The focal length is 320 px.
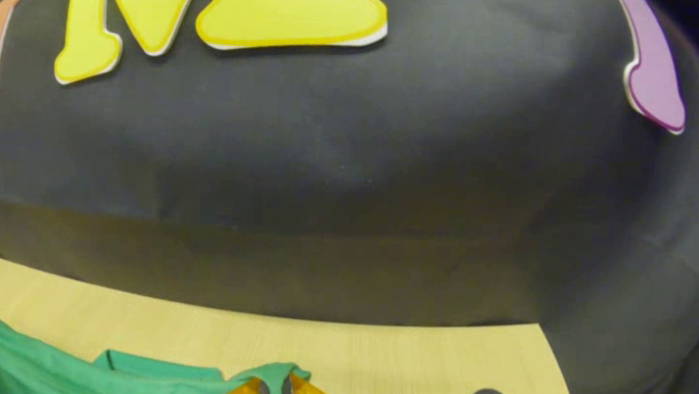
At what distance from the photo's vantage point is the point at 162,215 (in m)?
0.266

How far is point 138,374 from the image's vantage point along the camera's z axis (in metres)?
0.226

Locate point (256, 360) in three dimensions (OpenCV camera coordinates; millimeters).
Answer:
(-94, 199, 284)

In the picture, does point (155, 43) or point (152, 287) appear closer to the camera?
point (155, 43)

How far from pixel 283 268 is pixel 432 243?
0.149 m

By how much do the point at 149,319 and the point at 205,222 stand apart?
189 millimetres

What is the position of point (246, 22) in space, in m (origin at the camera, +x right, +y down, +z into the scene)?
(-0.068, -0.158, 0.199)

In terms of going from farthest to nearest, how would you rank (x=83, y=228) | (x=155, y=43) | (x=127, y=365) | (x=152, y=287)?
(x=152, y=287)
(x=83, y=228)
(x=127, y=365)
(x=155, y=43)

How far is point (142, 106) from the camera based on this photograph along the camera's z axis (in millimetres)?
224

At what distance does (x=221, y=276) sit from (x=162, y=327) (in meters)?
0.117

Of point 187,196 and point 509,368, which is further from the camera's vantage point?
point 509,368

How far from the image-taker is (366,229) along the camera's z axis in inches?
10.78

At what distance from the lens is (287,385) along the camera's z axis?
11.0 cm

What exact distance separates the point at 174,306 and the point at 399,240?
11.91 inches

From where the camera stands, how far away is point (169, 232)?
0.278 m

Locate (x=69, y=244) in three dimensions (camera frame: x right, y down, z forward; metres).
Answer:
(-0.373, 0.059, 0.292)

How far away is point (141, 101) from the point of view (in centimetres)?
22.3

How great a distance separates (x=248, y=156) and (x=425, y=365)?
311mm

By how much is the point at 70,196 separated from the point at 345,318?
1.225ft

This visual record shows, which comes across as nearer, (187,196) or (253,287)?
(187,196)

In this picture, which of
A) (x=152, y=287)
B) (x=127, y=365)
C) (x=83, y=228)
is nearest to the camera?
(x=127, y=365)

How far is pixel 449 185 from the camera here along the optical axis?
249mm

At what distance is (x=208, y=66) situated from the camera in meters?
0.214
